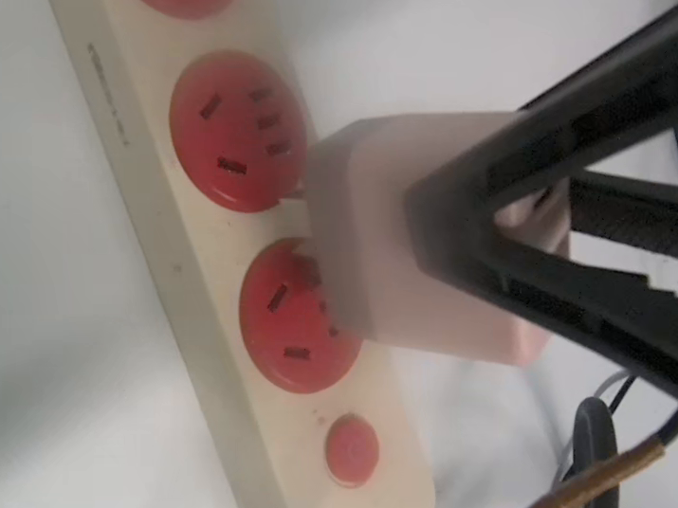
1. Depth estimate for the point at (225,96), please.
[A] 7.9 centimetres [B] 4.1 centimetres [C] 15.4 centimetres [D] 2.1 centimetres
C
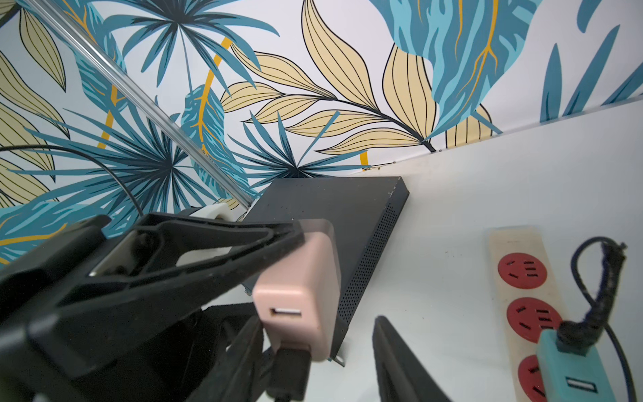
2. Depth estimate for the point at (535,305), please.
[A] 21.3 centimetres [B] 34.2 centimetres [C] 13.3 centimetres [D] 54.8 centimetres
A
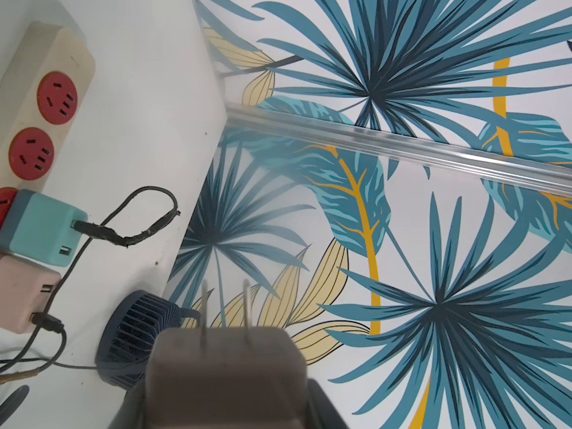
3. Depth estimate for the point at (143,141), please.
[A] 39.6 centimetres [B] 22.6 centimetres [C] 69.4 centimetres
A
